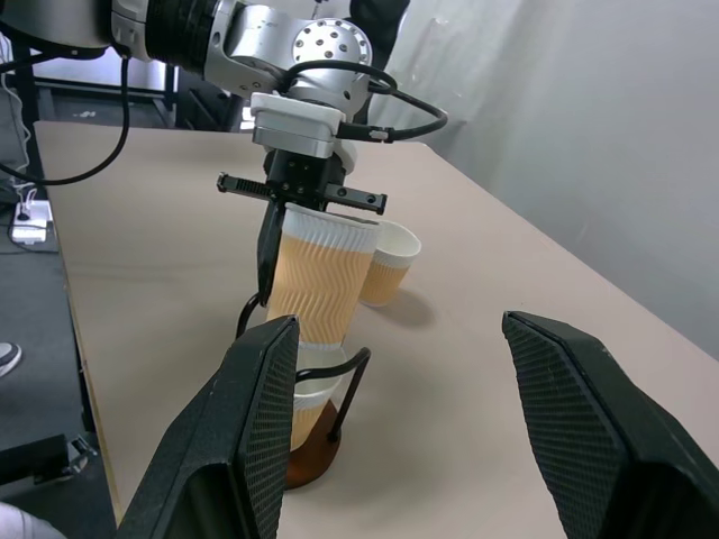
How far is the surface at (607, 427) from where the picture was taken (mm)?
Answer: 64 millimetres.
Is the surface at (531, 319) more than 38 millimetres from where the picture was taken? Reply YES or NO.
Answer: YES.
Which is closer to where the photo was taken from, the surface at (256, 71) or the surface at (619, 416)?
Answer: The surface at (619, 416).
